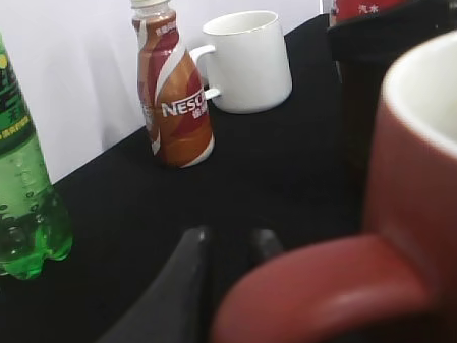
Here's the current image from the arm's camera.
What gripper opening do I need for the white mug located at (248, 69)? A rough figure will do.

About 8 cm.

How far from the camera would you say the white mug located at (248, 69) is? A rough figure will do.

I'd estimate 50 cm.

